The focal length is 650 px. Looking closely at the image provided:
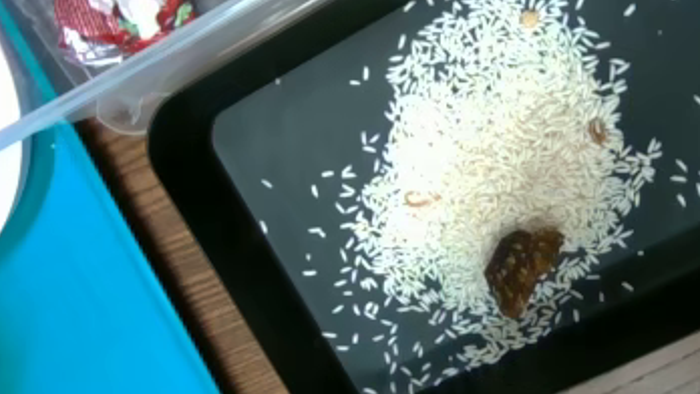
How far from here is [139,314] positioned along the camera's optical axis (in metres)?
0.346

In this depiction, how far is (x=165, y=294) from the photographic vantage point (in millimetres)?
327

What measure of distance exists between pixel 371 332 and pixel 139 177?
0.445 ft

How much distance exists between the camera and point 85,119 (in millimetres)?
335

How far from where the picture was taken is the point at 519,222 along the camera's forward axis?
294 millimetres

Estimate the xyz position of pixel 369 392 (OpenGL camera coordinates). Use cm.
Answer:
(1.0, -10.0, -32.9)

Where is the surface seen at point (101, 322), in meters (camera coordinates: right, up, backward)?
(-0.126, -0.065, -0.351)

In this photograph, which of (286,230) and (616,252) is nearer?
(616,252)

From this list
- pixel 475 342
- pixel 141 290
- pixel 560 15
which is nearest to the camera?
pixel 560 15

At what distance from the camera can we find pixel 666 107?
0.272 m

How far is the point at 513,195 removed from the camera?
292 mm

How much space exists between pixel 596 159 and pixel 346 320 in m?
0.142

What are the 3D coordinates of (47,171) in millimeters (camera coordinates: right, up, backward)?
(-147, 12, -342)

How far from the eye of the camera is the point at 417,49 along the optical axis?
0.953ft

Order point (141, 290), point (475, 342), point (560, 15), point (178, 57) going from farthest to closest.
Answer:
1. point (141, 290)
2. point (475, 342)
3. point (560, 15)
4. point (178, 57)

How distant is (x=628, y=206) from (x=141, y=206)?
233 millimetres

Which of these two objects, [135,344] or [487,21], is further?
[135,344]

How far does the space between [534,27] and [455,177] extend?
74mm

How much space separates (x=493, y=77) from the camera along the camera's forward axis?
0.285 meters

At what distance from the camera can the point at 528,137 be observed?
287mm

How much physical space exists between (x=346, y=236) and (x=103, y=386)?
0.158 metres

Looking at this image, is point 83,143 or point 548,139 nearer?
point 548,139

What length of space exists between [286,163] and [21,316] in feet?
0.550
